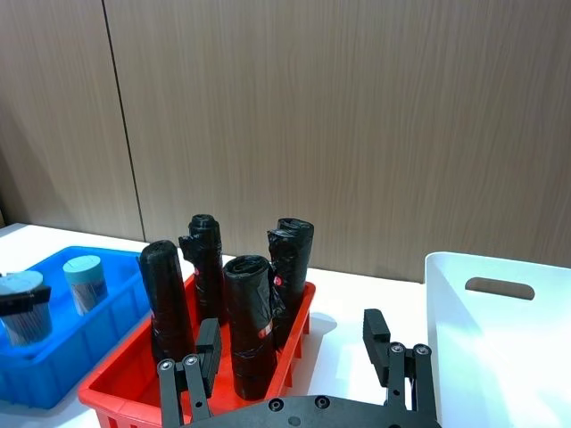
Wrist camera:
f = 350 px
The camera sees the surface at (217, 103) at a depth of 60 centimeters.
The direct distance between the surface at (110, 405) and the surface at (143, 74) works out to 54 centimeters.
The surface at (143, 74) sits 62 centimeters from the camera.
The depth of the surface at (469, 54) is 47 centimeters.
From the lens, the surface at (59, 292) is about 56 centimeters away.
